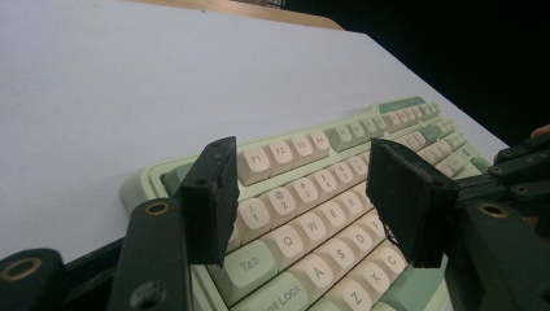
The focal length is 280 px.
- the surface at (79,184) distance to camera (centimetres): 14.4
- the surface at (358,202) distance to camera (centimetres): 17.4
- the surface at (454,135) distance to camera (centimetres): 31.9
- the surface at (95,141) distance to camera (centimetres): 16.5
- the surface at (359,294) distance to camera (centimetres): 13.1
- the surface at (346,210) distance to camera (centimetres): 16.6
